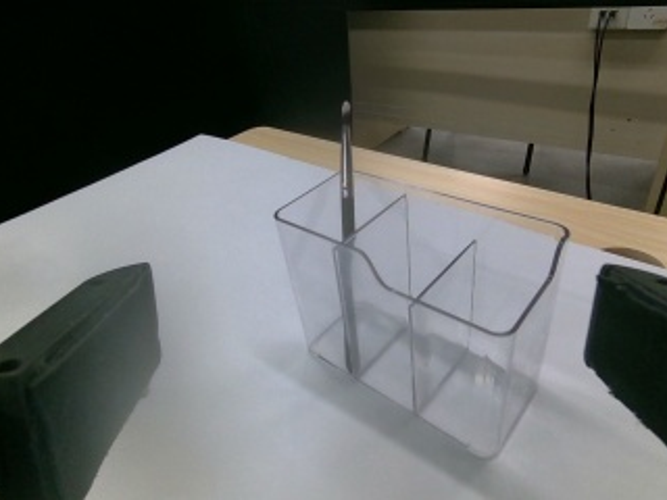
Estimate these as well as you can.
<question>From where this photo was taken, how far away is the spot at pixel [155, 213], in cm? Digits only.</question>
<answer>47</answer>
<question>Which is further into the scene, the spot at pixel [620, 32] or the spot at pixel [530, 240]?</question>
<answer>spot at pixel [620, 32]</answer>
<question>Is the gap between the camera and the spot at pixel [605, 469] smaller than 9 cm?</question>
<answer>no</answer>
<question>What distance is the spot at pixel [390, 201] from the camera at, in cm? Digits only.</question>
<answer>25</answer>
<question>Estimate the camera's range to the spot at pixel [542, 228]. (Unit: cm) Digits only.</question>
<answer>20</answer>
